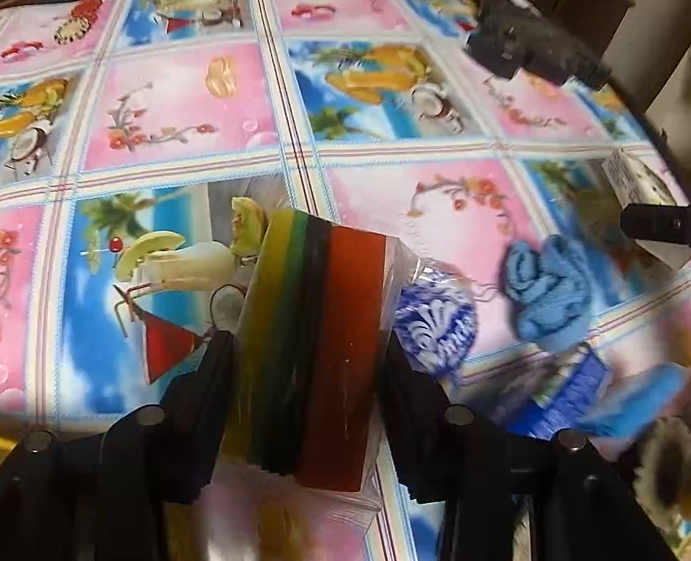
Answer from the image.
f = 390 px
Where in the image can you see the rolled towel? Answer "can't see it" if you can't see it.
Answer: column 546, row 294
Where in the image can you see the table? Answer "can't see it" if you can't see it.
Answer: column 182, row 121
